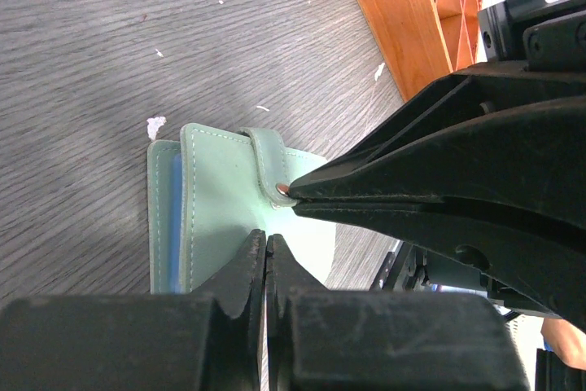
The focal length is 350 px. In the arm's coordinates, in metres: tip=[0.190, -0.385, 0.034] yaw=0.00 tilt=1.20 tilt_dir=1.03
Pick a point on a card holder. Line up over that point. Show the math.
Card holder: at (225, 203)
Going straight down, the gripper lands at: (264, 239)
Gap right in the picture ≈ -0.020 m
Gap up in the picture ≈ 0.015 m
Picture right, in the arm's axes = (cos(yaw), sin(yaw)) = (cos(0.00), sin(0.00)) = (1.000, 0.000)
Picture up, in the arm's axes = (-sin(yaw), cos(yaw)) = (0.000, 1.000)
Move = gap right * picture right + gap up * picture up = -0.020 * (1.000, 0.000) + 0.015 * (0.000, 1.000) = (-0.020, 0.015) m
New position = tip + move = (0.190, -0.385) + (-0.020, 0.015) = (0.170, -0.370) m
Length of the move = sqrt((-0.020)^2 + 0.015^2) = 0.025 m
Lined up before the move (within 0.02 m)? 0.025 >= 0.02, so no
